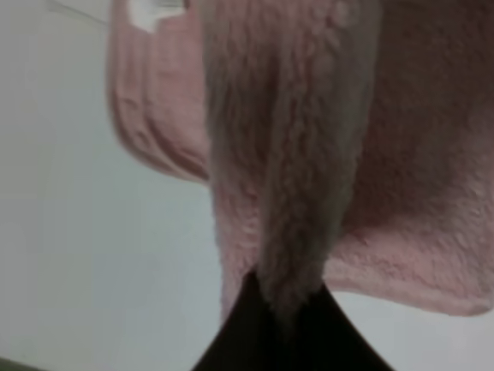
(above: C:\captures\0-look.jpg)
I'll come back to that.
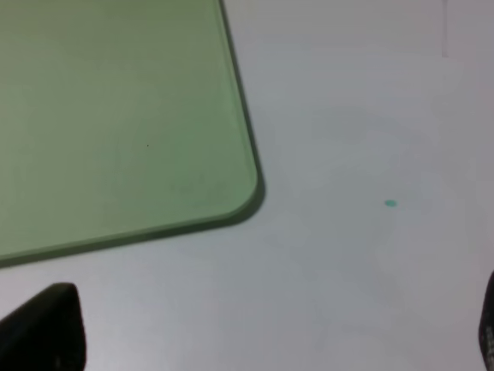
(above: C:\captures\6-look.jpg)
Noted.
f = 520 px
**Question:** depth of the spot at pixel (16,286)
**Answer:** That's 15.2 inches.

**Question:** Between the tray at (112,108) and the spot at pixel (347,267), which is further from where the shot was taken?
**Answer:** The tray at (112,108) is farther.

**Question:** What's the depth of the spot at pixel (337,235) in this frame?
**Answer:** Somewhere near 15.3 inches.

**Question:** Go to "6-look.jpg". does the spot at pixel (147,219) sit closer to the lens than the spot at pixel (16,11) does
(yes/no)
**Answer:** yes

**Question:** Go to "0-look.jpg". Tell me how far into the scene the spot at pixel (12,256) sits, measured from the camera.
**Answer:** It's roughly 11.9 inches from the lens.

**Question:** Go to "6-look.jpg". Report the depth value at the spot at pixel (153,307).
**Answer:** Roughly 14.5 inches from the viewpoint.

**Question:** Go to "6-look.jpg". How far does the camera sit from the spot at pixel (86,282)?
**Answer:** About 15.1 inches.

